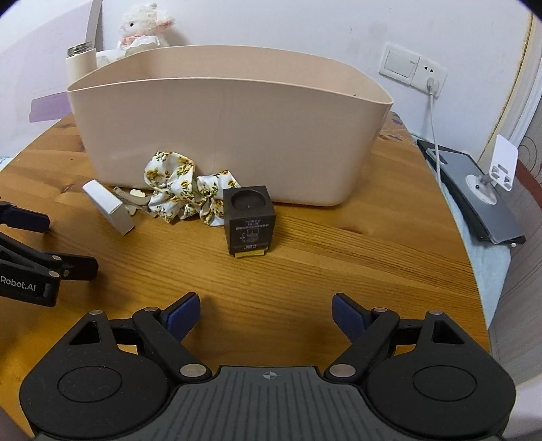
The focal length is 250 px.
distance camera the spot at (85, 125)
A. 0.161 m
B. 0.096 m
C. 0.268 m
D. 0.058 m
Answer: A. 0.161 m
distance camera the spot at (231, 157)
A. 0.480 m
B. 0.116 m
C. 0.299 m
D. 0.187 m
Answer: D. 0.187 m
distance camera the spot at (185, 351)
A. 0.159 m
B. 0.248 m
C. 0.102 m
D. 0.065 m
Answer: D. 0.065 m
distance camera the spot at (238, 31)
A. 0.094 m
B. 0.266 m
C. 0.448 m
D. 0.158 m
Answer: C. 0.448 m
